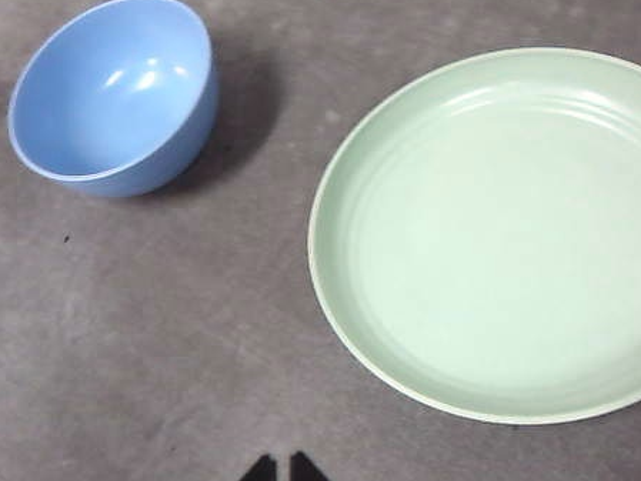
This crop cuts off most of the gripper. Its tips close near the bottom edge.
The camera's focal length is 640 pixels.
How far across, left or right, is the bowl @ 114,102 from the jaws (inches)? Positive means right.

-4.4

does the plate @ 517,247 fall within 6 inches of gripper tips
Return a boolean.

False

